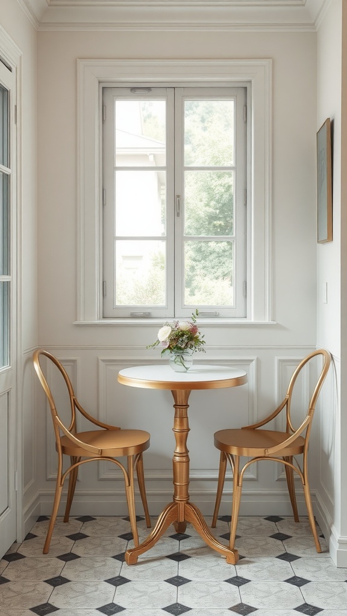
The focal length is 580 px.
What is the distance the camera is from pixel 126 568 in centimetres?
265

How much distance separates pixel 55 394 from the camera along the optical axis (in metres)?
3.32

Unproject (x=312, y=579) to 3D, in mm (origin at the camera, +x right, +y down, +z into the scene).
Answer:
(614, 1201, 2555)

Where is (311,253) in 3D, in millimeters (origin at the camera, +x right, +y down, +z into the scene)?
(784, -310, 3287)

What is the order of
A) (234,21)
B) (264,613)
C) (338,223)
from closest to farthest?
(264,613) → (338,223) → (234,21)

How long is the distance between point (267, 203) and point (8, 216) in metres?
1.42

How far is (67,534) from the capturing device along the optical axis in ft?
9.94

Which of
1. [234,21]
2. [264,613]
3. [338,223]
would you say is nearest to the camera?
[264,613]

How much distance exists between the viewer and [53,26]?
10.7 ft

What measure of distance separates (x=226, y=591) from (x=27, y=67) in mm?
2751

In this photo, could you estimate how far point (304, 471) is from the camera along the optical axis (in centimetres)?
290

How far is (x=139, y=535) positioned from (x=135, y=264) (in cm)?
151

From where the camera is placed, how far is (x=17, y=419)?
2.94 metres

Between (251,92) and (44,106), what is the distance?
3.89 feet

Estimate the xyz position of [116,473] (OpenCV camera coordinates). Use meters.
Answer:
(-0.33, 0.95, 3.31)

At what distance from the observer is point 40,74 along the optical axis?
3.27 metres

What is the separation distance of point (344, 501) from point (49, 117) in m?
2.56

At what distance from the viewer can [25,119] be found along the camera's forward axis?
3.03m

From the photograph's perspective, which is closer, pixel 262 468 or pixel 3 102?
pixel 3 102

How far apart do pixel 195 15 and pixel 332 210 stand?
137cm

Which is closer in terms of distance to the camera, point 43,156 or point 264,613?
point 264,613

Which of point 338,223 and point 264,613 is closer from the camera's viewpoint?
point 264,613

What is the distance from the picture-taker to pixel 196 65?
128 inches
